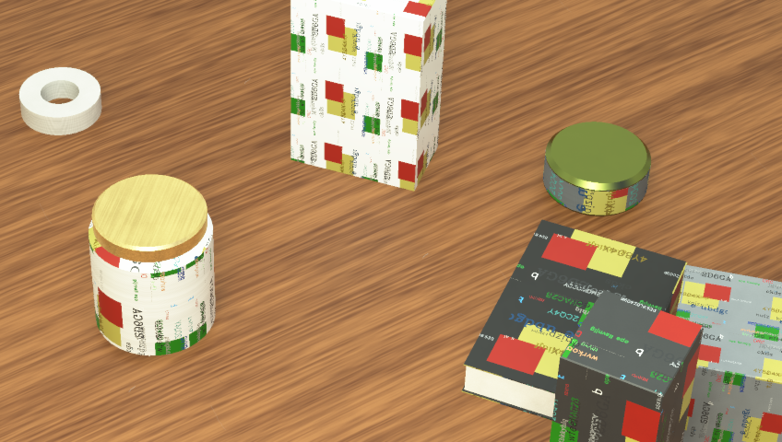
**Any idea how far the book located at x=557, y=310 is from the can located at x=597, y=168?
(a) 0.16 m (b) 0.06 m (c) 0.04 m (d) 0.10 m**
a

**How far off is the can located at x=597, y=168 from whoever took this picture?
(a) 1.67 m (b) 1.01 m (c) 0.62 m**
a

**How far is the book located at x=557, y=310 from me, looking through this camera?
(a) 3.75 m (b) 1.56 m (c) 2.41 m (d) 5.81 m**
b

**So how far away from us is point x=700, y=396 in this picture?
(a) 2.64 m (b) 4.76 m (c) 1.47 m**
c

